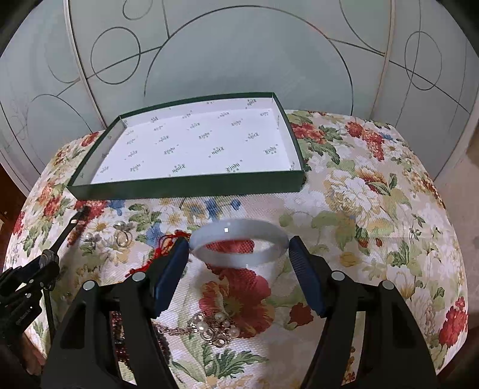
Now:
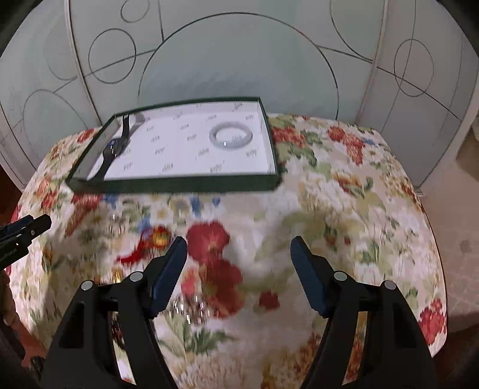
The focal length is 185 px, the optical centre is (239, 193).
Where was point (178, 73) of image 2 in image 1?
[186, 70]
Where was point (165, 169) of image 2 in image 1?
[176, 170]
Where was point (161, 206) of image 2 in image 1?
[173, 211]
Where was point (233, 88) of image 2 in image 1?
[244, 85]
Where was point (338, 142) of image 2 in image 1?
[357, 138]
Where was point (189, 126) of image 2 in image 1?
[200, 125]
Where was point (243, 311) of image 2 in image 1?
[271, 329]
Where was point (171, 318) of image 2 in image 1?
[188, 339]
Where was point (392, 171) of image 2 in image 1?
[413, 167]
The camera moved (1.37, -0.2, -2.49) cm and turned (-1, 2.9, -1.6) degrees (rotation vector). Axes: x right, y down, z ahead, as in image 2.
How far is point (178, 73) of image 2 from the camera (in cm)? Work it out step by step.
Same point in image 1: (186, 70)
Lens distortion: too large to triangulate
Estimated depth ~ 32.1 cm
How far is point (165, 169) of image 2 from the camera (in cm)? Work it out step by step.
Same point in image 1: (176, 170)
Lens distortion: too large to triangulate
Estimated depth ~ 25.3 cm
